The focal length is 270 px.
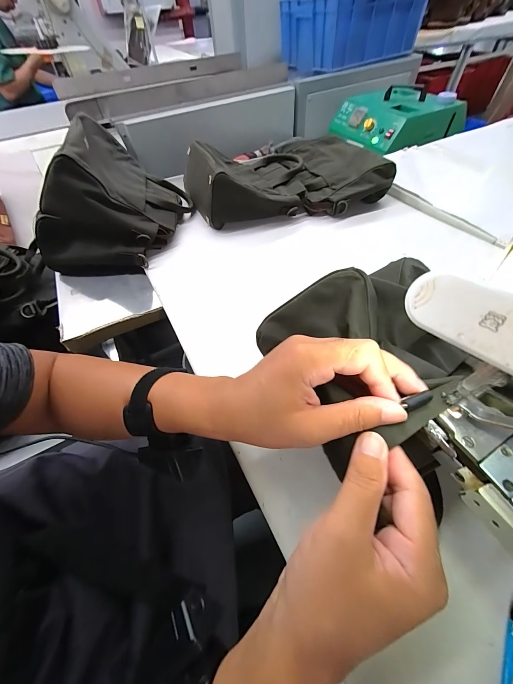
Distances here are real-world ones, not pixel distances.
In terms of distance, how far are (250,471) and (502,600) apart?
234mm

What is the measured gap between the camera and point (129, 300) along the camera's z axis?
0.496 metres

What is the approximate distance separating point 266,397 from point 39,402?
0.247 metres

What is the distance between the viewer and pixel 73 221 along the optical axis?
0.470m

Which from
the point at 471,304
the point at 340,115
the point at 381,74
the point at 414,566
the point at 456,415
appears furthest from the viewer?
the point at 381,74

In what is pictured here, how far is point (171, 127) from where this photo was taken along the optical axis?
91.1cm

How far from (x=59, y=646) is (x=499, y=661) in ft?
1.272

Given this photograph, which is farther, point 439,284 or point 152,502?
point 152,502

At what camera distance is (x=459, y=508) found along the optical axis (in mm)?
264

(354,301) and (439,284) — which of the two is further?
(354,301)

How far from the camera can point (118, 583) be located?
1.006 feet

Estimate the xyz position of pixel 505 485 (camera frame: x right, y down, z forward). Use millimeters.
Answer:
(147, 85, 162)

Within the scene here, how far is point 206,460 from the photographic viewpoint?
1.279 feet

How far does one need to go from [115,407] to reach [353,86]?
4.861 feet

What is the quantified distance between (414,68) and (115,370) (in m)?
1.761

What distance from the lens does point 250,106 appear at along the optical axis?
98.3 centimetres

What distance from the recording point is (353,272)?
23.4 cm

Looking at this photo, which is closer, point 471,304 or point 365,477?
point 471,304

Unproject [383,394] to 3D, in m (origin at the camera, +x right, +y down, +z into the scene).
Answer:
(0.087, 0.036, 0.187)

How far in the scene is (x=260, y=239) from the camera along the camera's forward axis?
0.569 metres

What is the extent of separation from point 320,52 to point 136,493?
1.759 metres

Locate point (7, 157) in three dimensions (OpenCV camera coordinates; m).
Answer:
(-0.762, -0.566, 0.840)

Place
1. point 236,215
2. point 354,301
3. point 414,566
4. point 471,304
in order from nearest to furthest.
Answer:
1. point 471,304
2. point 414,566
3. point 354,301
4. point 236,215
